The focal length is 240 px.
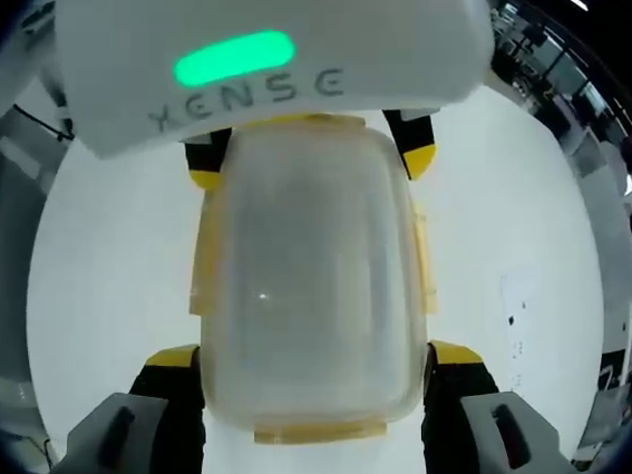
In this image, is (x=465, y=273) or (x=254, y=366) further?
(x=465, y=273)

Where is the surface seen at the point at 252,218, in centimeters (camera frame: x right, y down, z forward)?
(-3.2, -0.9, 11.4)

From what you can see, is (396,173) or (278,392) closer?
(278,392)

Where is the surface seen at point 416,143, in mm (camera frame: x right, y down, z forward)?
(59, -54, 121)

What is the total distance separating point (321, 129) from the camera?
131mm

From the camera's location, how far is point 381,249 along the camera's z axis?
0.372 feet

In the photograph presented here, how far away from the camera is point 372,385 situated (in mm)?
92

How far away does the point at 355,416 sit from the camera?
0.288 ft

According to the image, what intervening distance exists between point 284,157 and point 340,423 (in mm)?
140

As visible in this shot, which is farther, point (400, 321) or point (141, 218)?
point (141, 218)

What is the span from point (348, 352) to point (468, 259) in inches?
7.23

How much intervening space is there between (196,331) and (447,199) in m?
0.27

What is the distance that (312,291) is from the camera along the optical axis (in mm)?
104

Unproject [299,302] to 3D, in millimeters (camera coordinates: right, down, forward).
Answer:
(-7, 29, 102)

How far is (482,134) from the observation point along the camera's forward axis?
0.959ft

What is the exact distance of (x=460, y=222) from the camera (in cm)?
22.1

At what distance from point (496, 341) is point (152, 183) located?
0.39 m

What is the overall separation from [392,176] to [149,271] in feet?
0.65

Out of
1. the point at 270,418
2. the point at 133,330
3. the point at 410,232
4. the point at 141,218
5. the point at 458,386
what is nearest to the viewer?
the point at 458,386

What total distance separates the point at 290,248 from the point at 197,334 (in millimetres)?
112

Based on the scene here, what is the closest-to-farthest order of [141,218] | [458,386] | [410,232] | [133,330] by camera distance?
[458,386] → [410,232] → [133,330] → [141,218]

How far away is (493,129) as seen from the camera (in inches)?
12.18

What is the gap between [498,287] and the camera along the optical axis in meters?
0.20
